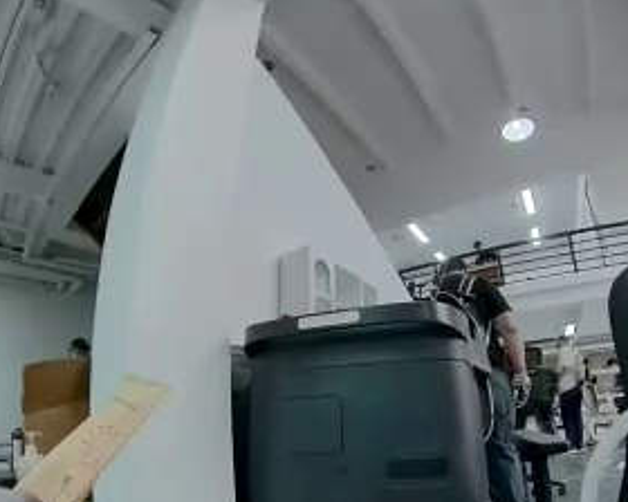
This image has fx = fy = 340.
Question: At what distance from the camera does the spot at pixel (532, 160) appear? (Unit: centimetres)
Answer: 554.9

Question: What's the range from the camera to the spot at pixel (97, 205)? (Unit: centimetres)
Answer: 263.2

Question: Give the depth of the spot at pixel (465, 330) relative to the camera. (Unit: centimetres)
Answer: 65.0

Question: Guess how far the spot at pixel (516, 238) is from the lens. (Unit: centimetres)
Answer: 599.1

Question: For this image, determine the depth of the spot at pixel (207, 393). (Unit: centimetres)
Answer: 65.0

